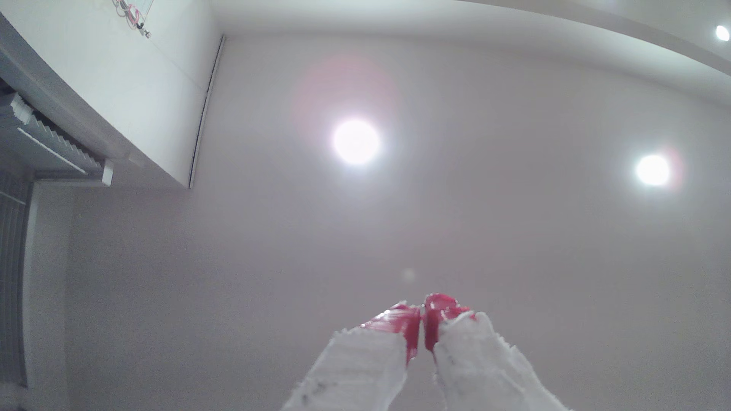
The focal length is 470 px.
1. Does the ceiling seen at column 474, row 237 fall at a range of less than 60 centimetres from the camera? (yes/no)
no
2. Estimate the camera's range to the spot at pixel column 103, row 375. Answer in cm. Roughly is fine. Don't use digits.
one hundred nineteen centimetres
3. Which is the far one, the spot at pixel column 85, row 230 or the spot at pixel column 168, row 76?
the spot at pixel column 85, row 230
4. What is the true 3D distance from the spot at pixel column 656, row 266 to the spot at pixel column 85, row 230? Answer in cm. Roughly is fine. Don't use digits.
one hundred ninety-six centimetres
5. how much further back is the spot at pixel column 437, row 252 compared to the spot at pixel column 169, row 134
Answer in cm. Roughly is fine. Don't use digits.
eighteen centimetres
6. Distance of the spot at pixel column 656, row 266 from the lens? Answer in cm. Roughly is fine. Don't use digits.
one hundred thirty-four centimetres
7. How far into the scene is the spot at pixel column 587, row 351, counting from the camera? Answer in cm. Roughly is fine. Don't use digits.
one hundred twenty-seven centimetres
